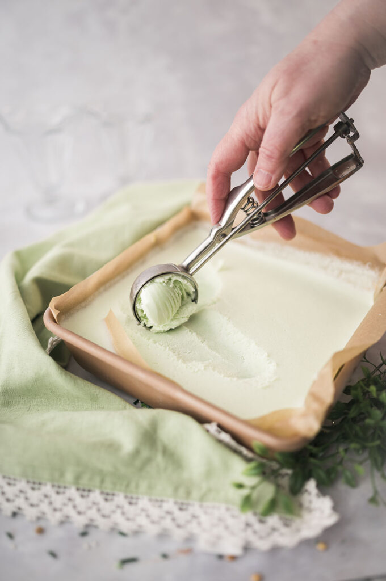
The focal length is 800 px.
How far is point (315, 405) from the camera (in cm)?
49.0
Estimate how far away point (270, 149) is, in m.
0.530
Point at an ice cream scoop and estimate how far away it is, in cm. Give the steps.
Location: (184, 285)
Endpoints: (135, 316), (357, 131)
Size in the image = √((357 - 135)² + (316 - 131)²) = 289 px
Physical size ≈ 20.9 cm
Depth = focal length · physical size / size in the image = 800 · 20.9 / 289 = 57.9 cm
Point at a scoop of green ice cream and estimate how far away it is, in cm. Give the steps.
Location: (166, 302)
Endpoints: (141, 320), (191, 283)
Size in the image = √((191 - 141)² + (320 - 283)²) = 62 px
Physical size ≈ 4.5 cm
Depth = focal length · physical size / size in the image = 800 · 4.5 / 62 = 58.1 cm
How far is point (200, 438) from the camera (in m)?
0.499
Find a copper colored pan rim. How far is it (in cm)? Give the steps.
Location: (180, 392)
Endpoints: (43, 318), (289, 451)
Size in the image = √((289 - 43)² + (451 - 318)²) = 280 px
Physical size ≈ 17.7 cm
Depth = focal length · physical size / size in the image = 800 · 17.7 / 280 = 50.6 cm
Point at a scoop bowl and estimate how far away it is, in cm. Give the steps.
Location: (154, 274)
Endpoints: (130, 293), (187, 271)
Size in the image = √((187 - 130)² + (293 - 271)²) = 61 px
Physical size ≈ 4.4 cm
Depth = focal length · physical size / size in the image = 800 · 4.4 / 61 = 57.7 cm
